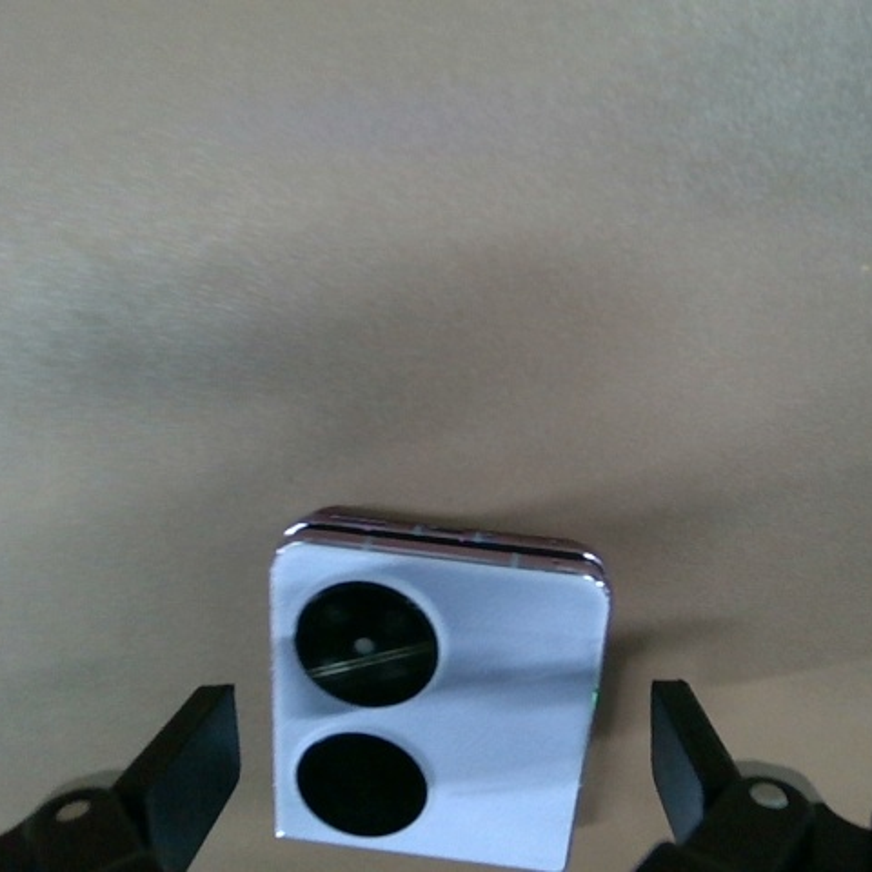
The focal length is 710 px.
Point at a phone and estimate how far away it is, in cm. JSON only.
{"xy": [440, 649], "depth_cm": 15.5}
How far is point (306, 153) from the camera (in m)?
0.142
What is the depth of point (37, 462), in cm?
16.7
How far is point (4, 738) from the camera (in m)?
0.193
